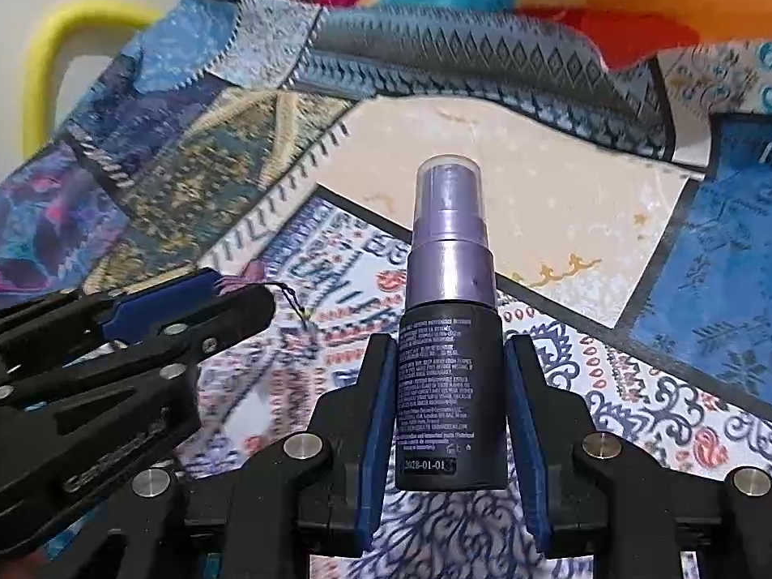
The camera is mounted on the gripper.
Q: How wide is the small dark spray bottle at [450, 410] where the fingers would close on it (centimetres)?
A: 2.3 centimetres wide.
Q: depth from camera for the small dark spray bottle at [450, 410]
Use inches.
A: 3.9 inches or so.
